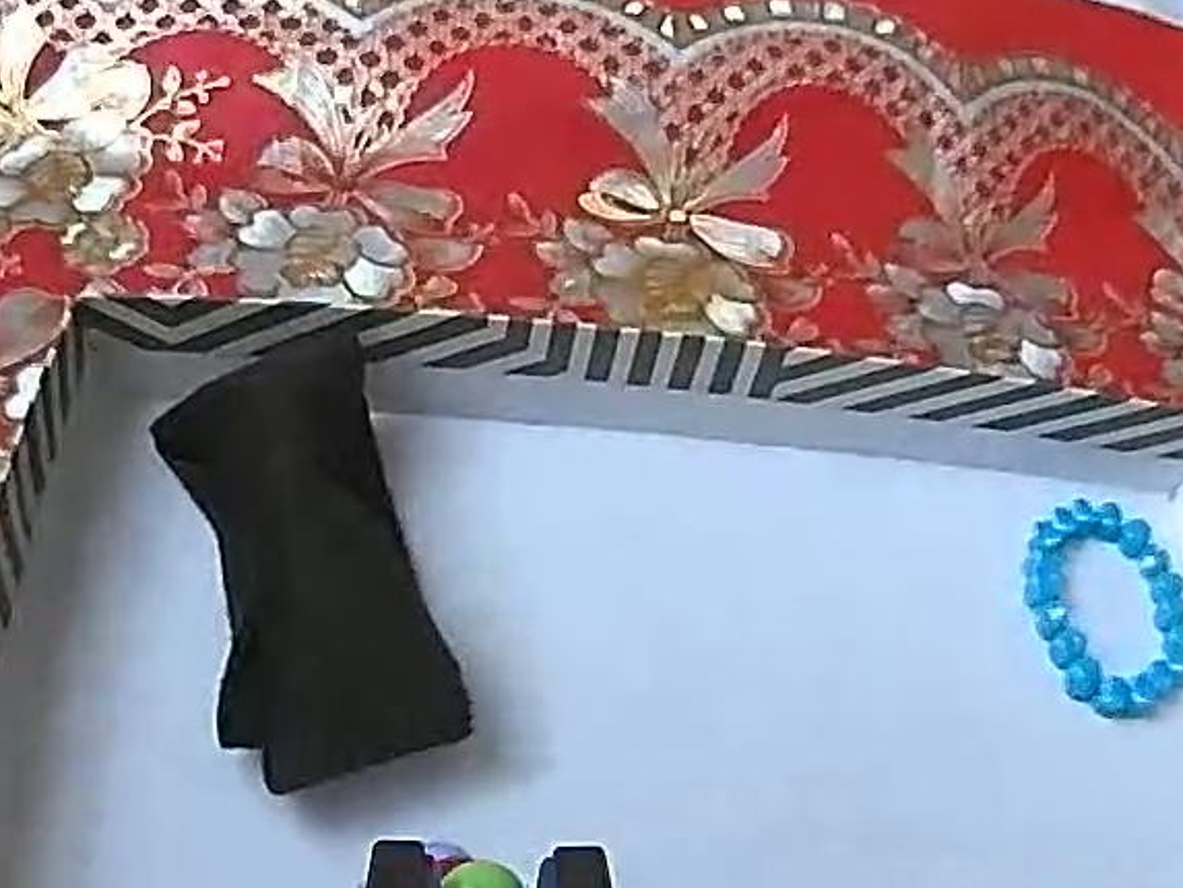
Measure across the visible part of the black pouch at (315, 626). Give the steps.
Physical span ≈ 9.4 cm
Opposite edges: (237, 371), (359, 770)
Span in the image = √((359 - 237)² + (770 - 371)²) = 417 px
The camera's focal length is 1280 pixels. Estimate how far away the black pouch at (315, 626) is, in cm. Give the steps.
Distance = focal length × physical span / span in the image = 1280 × 9.4 / 417 = 28.9 cm
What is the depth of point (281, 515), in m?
0.268
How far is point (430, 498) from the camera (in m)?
0.319
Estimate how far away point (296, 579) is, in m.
0.263
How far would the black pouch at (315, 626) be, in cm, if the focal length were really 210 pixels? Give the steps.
Distance = focal length × physical span / span in the image = 210 × 9.4 / 417 = 4.7 cm
